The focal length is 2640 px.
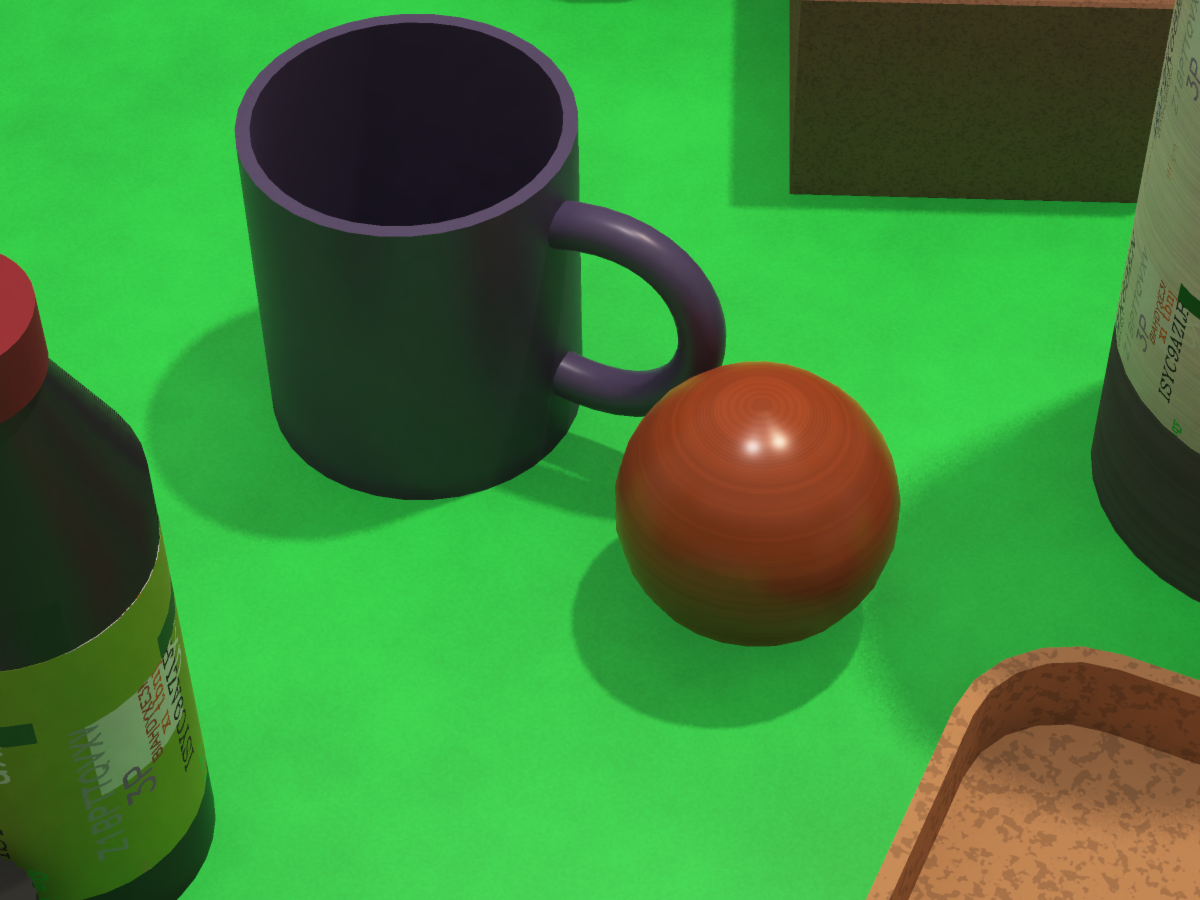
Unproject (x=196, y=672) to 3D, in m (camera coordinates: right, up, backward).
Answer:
(-0.082, -0.045, -0.535)

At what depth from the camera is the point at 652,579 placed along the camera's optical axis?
1.687 feet

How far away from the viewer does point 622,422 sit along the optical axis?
0.58m

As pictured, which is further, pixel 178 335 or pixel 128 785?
pixel 178 335

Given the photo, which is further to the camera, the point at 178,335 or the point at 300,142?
the point at 178,335

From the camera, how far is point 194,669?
535 millimetres

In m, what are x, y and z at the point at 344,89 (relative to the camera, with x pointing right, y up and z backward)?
(-0.054, 0.077, -0.563)

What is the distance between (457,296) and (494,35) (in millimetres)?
63

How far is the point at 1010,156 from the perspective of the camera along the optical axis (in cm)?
61.8

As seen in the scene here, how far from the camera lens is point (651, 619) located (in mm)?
543

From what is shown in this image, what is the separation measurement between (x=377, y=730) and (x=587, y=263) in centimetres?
14.1

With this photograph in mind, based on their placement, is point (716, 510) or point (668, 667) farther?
point (668, 667)

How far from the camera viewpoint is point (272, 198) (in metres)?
0.52

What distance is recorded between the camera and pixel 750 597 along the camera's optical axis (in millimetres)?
504

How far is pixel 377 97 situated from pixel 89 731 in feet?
0.58

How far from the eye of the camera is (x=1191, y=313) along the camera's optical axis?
0.50 meters

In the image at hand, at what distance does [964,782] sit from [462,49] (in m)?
0.18

